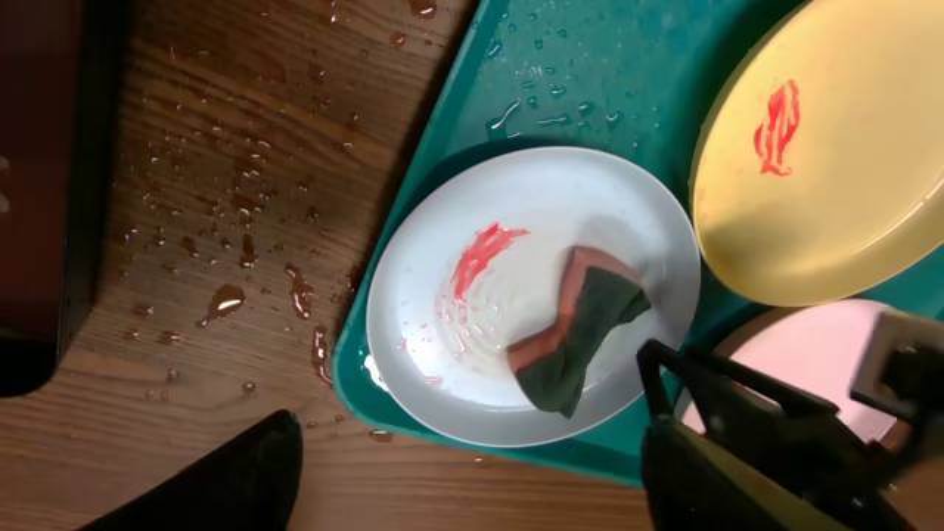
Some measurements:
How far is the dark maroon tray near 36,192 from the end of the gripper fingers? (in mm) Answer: 231
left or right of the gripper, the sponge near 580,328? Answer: right
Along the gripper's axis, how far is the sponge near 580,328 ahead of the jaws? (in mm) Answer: 149
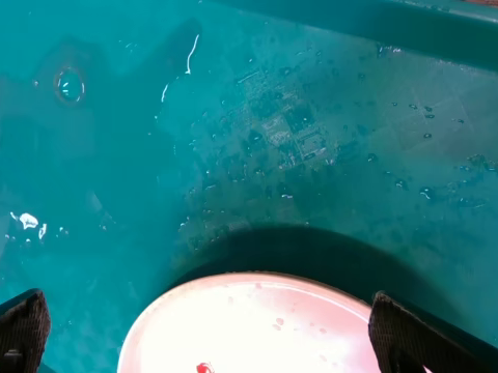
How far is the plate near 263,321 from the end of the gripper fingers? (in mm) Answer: 87
